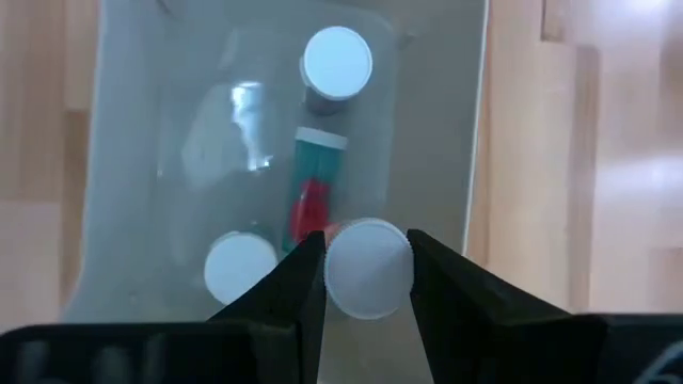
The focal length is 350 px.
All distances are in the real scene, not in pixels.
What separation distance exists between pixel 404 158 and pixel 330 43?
0.083 m

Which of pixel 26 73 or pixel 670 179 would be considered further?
pixel 670 179

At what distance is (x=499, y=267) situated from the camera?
0.207 metres

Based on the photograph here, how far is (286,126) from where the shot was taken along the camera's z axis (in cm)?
18.7

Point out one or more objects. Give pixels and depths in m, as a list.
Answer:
- white-capped medicine bottle (367, 280): 0.094 m

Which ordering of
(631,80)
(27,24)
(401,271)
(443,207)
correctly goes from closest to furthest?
1. (401,271)
2. (443,207)
3. (27,24)
4. (631,80)

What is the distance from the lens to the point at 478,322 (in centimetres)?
6.3

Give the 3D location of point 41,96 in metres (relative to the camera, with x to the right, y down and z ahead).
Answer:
(-0.151, -0.047, 0.173)

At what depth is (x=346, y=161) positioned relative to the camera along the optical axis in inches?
7.56

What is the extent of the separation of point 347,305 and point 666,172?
0.249m

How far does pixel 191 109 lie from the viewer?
180 mm

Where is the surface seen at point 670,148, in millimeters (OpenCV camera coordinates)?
(213, -26, 222)

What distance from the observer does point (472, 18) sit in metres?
0.136

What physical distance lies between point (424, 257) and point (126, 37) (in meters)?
0.134

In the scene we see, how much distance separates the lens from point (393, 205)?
7.58 inches

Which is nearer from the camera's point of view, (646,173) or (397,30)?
(397,30)

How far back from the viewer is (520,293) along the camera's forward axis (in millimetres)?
67

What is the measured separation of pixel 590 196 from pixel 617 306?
0.073m
